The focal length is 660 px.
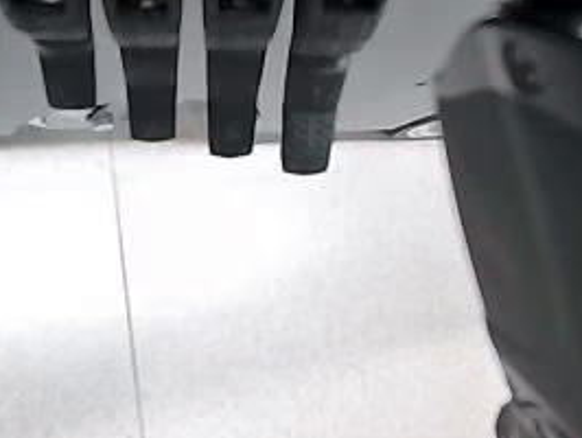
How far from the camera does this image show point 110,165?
2.062 feet

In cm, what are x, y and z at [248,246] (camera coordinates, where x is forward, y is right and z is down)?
(73.5, -4.6, 2.8)

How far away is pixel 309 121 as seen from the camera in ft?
0.503

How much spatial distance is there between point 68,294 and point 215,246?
6.51 inches

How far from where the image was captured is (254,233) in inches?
29.05

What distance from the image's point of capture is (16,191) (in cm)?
58.2

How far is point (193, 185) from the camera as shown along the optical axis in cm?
68.4

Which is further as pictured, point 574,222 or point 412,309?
point 412,309

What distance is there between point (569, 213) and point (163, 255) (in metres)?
0.616

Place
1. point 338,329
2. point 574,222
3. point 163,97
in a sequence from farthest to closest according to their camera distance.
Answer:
point 338,329
point 163,97
point 574,222

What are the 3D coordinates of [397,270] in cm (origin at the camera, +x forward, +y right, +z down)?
(88.6, 13.5, 6.3)

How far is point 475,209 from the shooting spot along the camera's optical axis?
0.291 feet

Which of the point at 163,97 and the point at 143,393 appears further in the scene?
the point at 143,393

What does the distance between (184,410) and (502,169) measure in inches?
26.08

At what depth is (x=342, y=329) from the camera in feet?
2.722

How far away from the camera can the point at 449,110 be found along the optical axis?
0.278 ft

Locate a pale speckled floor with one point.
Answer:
[283,393]
